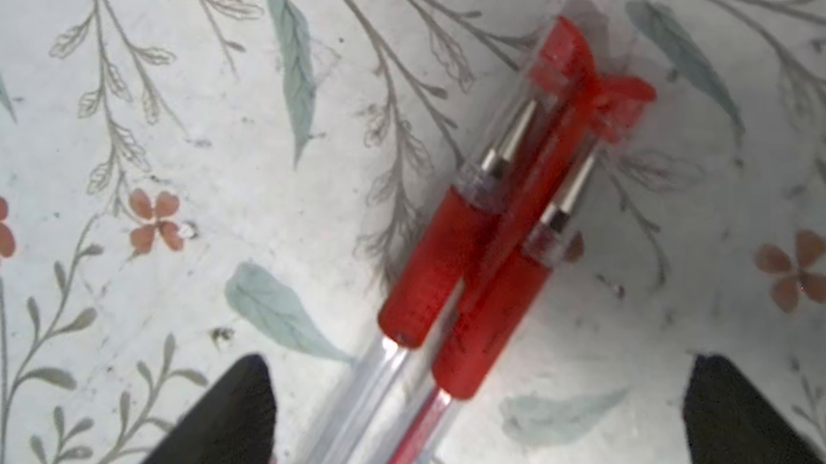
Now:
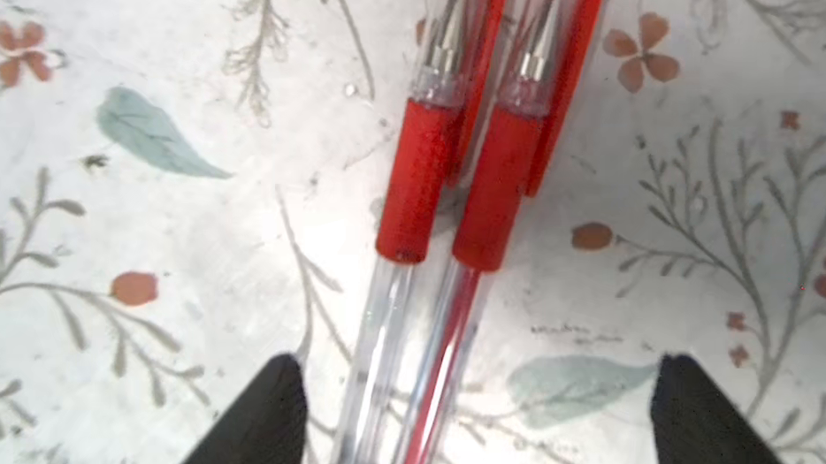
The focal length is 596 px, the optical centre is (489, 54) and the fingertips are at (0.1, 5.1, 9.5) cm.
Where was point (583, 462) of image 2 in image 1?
out of view
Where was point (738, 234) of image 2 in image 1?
out of view
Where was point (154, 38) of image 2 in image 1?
[285, 217]
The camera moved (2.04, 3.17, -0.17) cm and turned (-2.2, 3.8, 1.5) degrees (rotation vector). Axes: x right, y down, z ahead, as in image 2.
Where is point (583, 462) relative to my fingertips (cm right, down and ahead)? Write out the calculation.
In image 1: out of view, so can't triangulate
Depth ~ 12.3 cm
Right of the camera ~ 2.0 cm
Down from the camera ~ 7.9 cm
From the fingertips = (right, down, depth) - fingertips = (2.0, 7.9, 12.3) - (0.1, 5.1, 9.5) = (1.9, 2.8, 2.8) cm
If I closed now, would that point be between the fingertips? no
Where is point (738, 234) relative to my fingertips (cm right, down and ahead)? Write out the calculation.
In image 1: out of view, so can't triangulate
Depth ~ 11.7 cm
Right of the camera ~ 4.9 cm
Down from the camera ~ 3.3 cm
From the fingertips = (right, down, depth) - fingertips = (4.9, 3.3, 11.7) - (0.1, 5.1, 9.5) = (4.8, -1.8, 2.2) cm
If I closed now, would that point be between the fingertips? no
